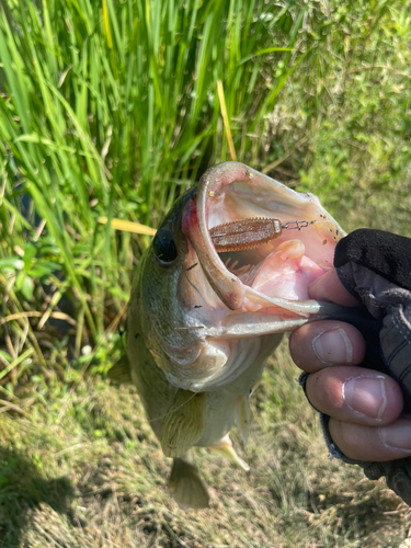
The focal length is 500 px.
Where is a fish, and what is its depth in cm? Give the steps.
Pixel: (221, 309)
Edge pixels: (169, 487), (267, 178)
Span in the image = √((267 - 169)² + (487 - 178)²) = 324 px
True span ≈ 13.3 cm
Distance = focal length · true span / span in the image = 500 · 13.3 / 324 = 20.5 cm
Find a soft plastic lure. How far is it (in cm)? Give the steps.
Pixel: (250, 232)
Edge pixels: (212, 239), (315, 221)
Span in the image = √((315 - 212)² + (239 - 221)²) = 105 px
True span ≈ 3.9 cm
Distance = focal length · true span / span in the image = 500 · 3.9 / 105 = 18.6 cm
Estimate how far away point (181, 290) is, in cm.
20.6
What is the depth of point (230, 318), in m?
0.195
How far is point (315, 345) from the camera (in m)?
0.191
